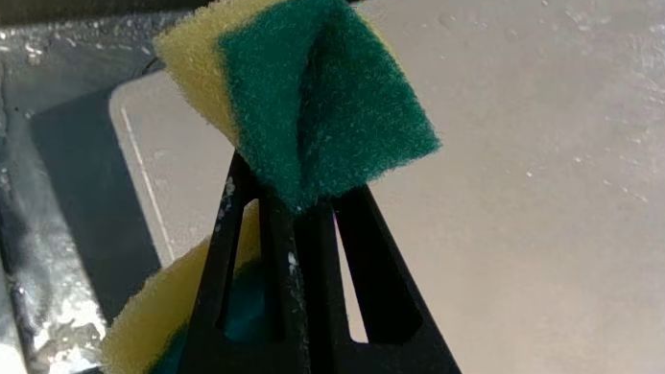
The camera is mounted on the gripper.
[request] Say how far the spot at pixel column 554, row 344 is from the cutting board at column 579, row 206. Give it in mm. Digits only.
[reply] 59
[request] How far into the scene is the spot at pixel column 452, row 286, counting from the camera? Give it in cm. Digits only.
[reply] 27.5
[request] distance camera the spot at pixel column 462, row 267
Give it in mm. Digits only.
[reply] 274
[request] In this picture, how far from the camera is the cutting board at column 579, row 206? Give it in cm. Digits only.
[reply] 27.2
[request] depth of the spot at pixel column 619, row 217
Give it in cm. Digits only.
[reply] 27.3
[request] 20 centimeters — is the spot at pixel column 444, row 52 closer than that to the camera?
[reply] No.
